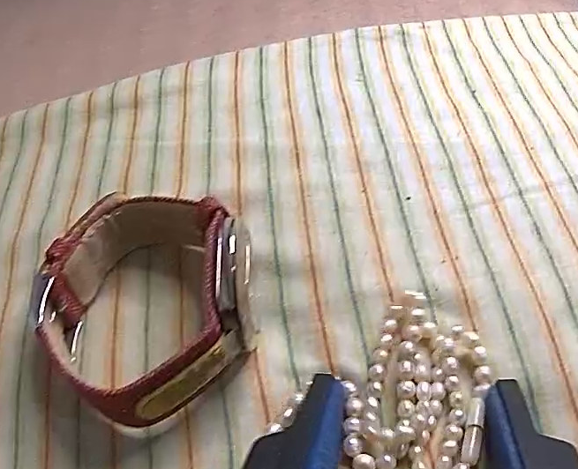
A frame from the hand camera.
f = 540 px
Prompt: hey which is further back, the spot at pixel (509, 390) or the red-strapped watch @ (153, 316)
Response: the red-strapped watch @ (153, 316)

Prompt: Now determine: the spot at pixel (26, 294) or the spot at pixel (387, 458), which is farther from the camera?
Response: the spot at pixel (26, 294)

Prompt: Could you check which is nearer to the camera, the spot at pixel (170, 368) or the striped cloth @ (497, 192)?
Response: the spot at pixel (170, 368)

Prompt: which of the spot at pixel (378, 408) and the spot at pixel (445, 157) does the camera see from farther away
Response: the spot at pixel (445, 157)

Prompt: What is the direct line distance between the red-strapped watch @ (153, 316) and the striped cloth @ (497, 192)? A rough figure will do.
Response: 11 centimeters

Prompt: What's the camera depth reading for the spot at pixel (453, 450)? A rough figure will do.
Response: 11 centimeters

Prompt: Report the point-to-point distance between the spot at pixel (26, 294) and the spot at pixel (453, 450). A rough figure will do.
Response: 12 centimeters

